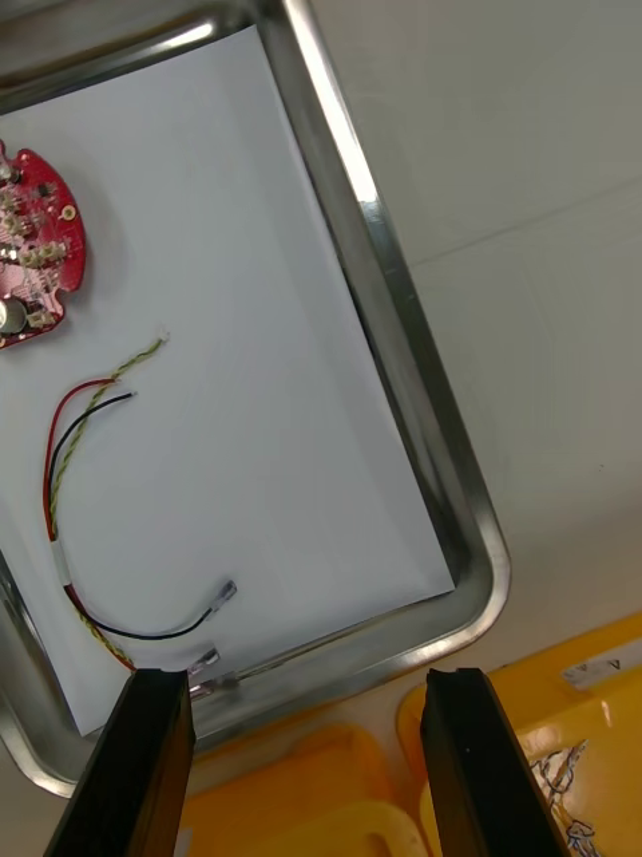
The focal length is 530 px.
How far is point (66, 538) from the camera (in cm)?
26.6
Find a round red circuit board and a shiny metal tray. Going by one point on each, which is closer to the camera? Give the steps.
Round red circuit board: at (35, 255), depth ≈ 23.5 cm
Shiny metal tray: at (401, 388), depth ≈ 26.4 cm
Depths: 23.5 < 26.4
Closer: round red circuit board
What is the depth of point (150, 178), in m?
0.253
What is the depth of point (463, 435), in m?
0.249
